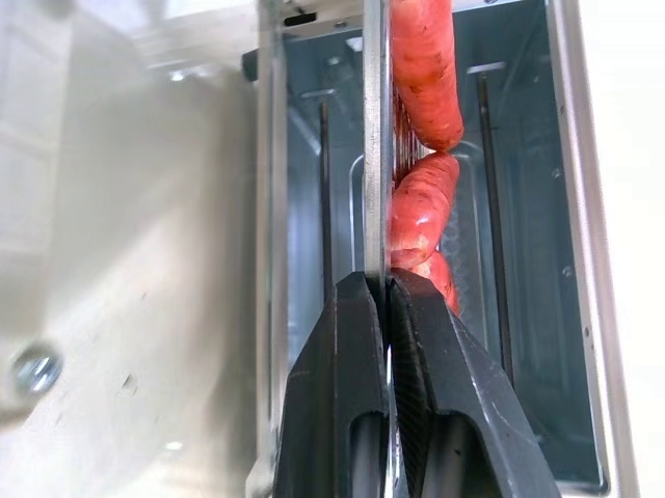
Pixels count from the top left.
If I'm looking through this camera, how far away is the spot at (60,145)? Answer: 0.174 metres.
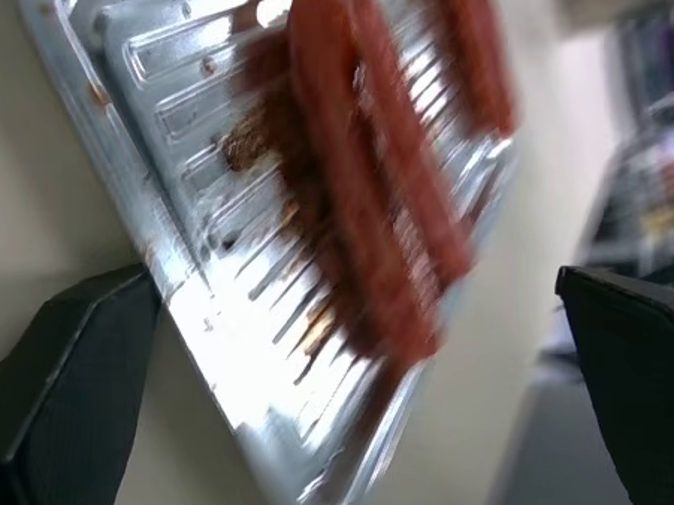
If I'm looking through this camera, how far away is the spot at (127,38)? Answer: 0.097 metres.
